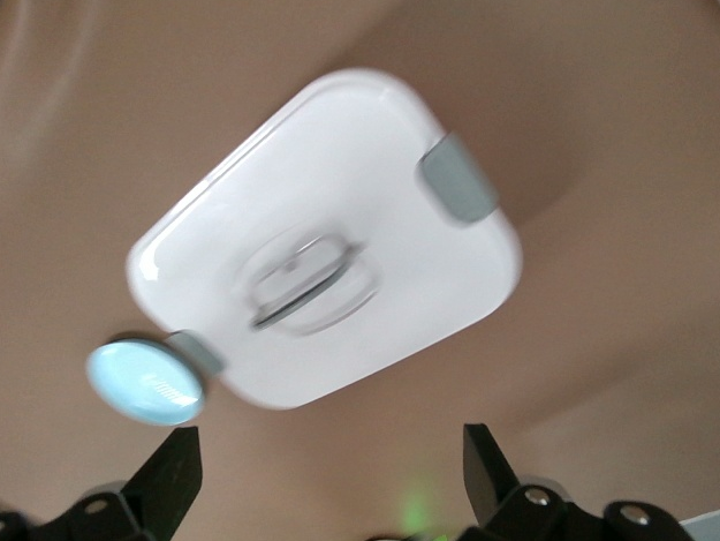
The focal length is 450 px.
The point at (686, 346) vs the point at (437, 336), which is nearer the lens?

the point at (437, 336)

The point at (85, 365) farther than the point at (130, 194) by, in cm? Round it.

19 cm

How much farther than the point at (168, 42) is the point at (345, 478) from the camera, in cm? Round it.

35 cm

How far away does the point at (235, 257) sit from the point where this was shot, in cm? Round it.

39 cm

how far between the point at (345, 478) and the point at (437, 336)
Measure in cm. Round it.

51 cm

